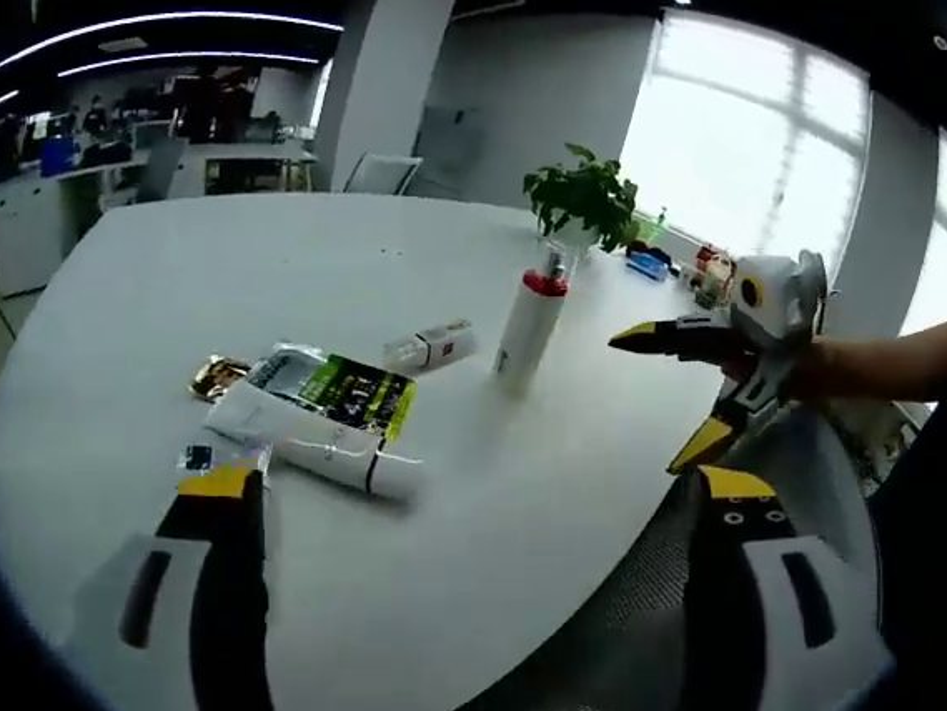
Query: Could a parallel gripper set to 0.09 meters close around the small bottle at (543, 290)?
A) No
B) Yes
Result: B) Yes
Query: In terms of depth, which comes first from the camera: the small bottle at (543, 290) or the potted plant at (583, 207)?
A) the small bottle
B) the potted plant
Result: A) the small bottle
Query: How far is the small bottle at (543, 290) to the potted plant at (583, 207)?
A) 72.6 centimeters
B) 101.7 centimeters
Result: A) 72.6 centimeters
